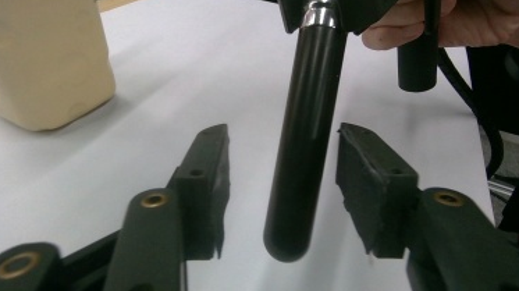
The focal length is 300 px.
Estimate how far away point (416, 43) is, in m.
0.200
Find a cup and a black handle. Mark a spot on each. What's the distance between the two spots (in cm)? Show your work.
Cup: pixel (36, 68), depth ~ 19.9 cm
Black handle: pixel (320, 39), depth ~ 9.4 cm
Difference in the image plane ~ 16.6 cm
Depth difference = 19.9 - 9.4 = 10.5 cm
Distance = sqrt(difference in the image plane**2 + depth difference**2) = sqrt(16.6**2 + 10.5**2) = 19.6 cm
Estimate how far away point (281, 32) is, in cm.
43.6
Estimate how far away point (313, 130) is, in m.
0.097
